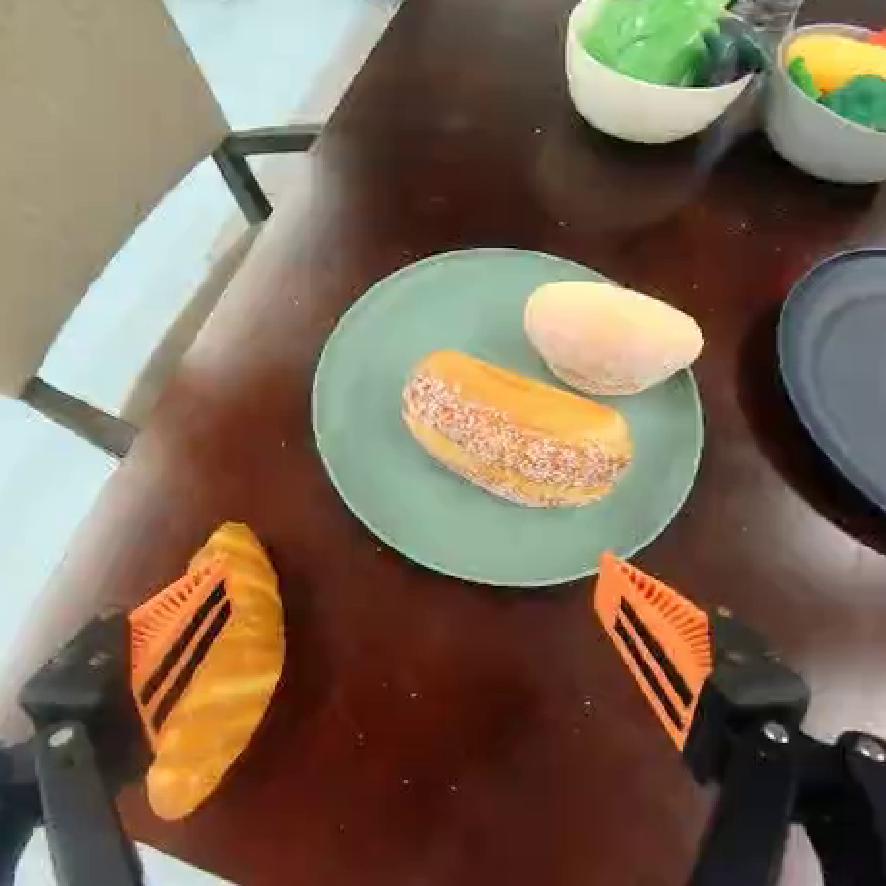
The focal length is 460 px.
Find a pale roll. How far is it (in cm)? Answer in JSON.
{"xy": [608, 337], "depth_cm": 28.7}
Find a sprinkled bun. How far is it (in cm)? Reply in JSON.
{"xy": [513, 434], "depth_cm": 25.0}
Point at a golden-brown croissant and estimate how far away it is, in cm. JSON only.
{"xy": [244, 670], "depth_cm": 22.9}
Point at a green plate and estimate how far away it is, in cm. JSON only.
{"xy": [360, 498], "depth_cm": 28.7}
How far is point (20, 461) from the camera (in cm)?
109.7
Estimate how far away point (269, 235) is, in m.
0.388
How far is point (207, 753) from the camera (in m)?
0.222
